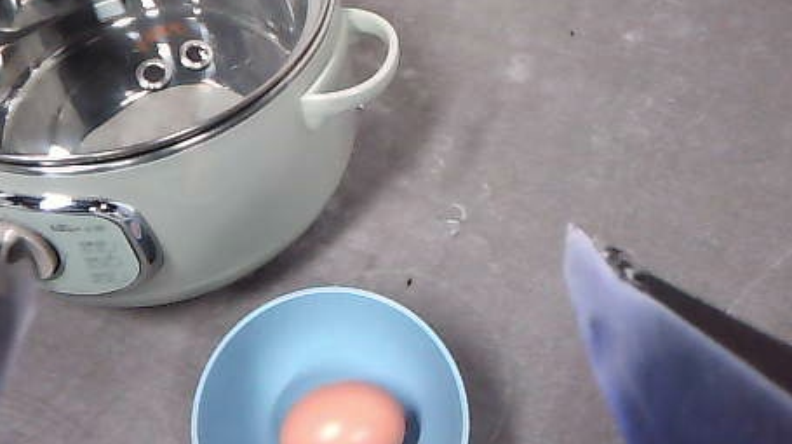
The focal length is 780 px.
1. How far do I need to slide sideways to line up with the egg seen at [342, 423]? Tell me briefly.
Probably 0.7 inches to the right.
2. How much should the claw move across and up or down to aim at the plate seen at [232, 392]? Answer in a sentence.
Correction is 1.3 inches to the left and 7.3 inches down.
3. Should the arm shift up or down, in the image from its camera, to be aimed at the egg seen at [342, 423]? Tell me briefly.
Down in the wrist-cam view.
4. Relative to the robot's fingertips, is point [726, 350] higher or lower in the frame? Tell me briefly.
Point [726, 350] is lower in the frame.
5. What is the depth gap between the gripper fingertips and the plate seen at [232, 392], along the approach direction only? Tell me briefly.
Something like 7.1 inches.
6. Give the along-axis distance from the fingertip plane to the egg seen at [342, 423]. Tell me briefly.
6.5 inches from the fingertips.
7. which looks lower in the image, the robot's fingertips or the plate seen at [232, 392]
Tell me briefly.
In the image, the plate seen at [232, 392] appears lower than the robot's fingertips.
